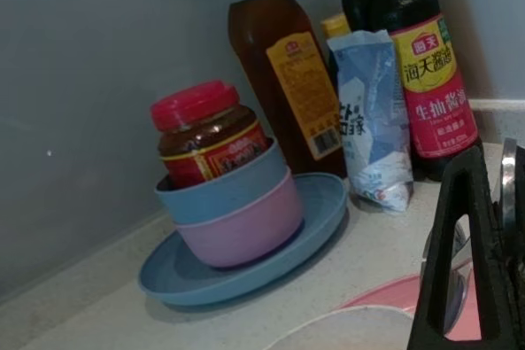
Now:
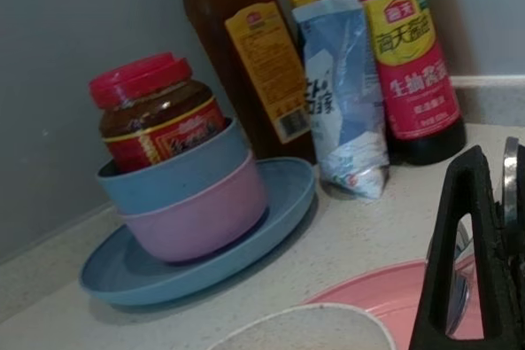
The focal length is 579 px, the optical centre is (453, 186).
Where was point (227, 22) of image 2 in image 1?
[268, 51]
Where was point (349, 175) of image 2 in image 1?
[377, 191]
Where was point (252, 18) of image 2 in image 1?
[290, 46]
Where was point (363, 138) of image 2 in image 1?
[391, 157]
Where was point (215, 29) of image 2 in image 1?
[257, 57]
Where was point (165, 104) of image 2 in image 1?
[217, 127]
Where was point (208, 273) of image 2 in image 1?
[255, 278]
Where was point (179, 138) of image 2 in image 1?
[229, 157]
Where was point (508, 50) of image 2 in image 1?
[523, 78]
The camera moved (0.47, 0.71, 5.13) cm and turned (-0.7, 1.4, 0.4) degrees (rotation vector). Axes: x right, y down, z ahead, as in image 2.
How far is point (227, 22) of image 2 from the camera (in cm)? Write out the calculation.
Same point in image 1: (268, 51)
Lens distortion: small
With the camera's turn undone = (268, 51) rotated by (0.7, -1.4, -0.4) degrees = (251, 44)
Disparity in x = 251 − 227 = 24 px
Pixels from centre = 251 − 453 = -202 px
Depth = (focal length × move right − pixels from centre × move ahead) ÷ disparity = (579 × 0.47 − (-202) × 5.13) ÷ 24 = (272.13 − (-1036.26)) ÷ 24 = 1308.39 ÷ 24 = 54.5 cm
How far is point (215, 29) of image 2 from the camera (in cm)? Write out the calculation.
Same point in image 1: (257, 57)
Lens distortion: small
With the camera's turn undone = (257, 57) rotated by (0.7, -1.4, -0.4) degrees = (240, 50)
Disparity in x = 240 − 215 = 25 px
Pixels from centre = 240 − 453 = -213 px
Depth = (focal length × move right − pixels from centre × move ahead) ÷ disparity = (579 × 0.47 − (-213) × 5.13) ÷ 25 = (272.13 − (-1092.69)) ÷ 25 = 1364.82 ÷ 25 = 54.6 cm
